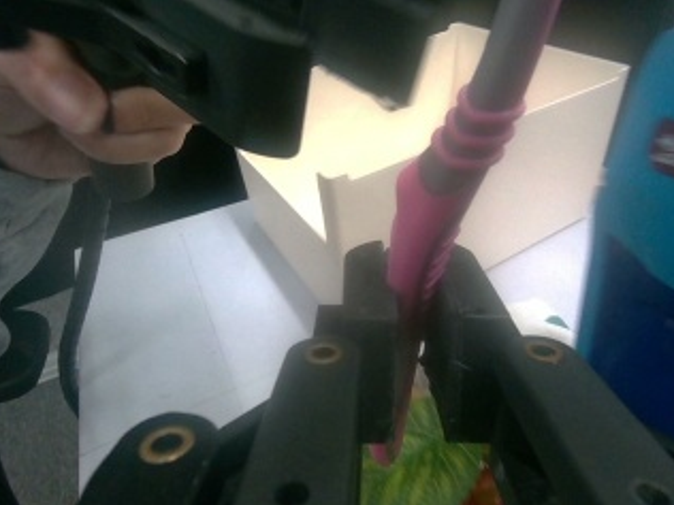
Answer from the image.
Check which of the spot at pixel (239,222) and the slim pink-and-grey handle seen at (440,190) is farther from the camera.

the spot at pixel (239,222)

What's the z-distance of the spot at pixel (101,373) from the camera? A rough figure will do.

about 14 inches

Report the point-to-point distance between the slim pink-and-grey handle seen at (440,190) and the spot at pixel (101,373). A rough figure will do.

about 14 inches

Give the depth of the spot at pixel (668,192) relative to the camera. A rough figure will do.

about 4 inches

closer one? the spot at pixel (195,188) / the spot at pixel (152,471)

the spot at pixel (152,471)

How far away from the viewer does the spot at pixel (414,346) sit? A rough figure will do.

about 4 inches

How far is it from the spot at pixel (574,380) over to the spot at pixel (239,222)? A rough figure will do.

about 18 inches

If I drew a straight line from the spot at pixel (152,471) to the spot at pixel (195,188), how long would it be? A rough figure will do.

about 20 inches

